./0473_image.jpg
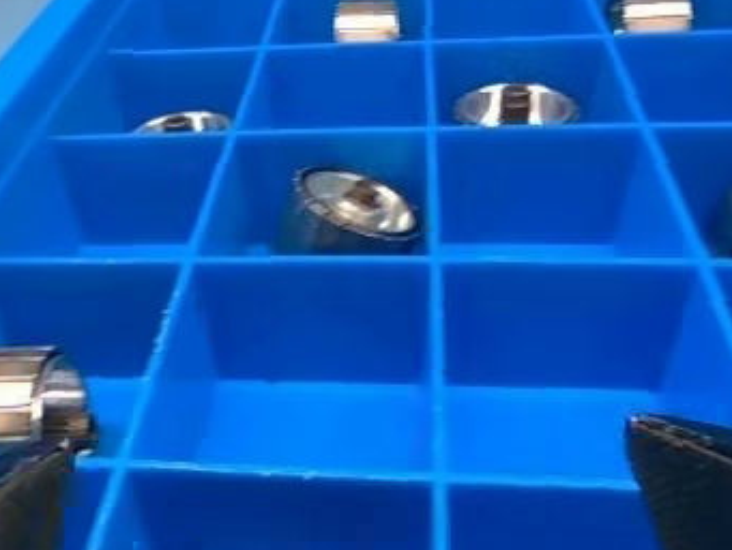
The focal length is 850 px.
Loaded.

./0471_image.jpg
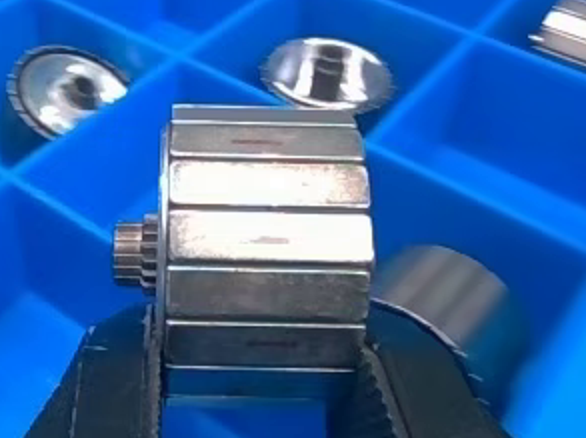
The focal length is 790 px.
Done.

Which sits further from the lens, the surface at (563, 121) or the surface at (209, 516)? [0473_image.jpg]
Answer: the surface at (563, 121)
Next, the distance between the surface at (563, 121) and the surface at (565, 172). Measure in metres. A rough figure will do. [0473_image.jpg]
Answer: approximately 0.04 m
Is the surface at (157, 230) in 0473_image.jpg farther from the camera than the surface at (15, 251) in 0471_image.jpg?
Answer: yes
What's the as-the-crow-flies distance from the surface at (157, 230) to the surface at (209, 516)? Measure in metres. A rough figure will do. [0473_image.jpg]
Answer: approximately 0.11 m
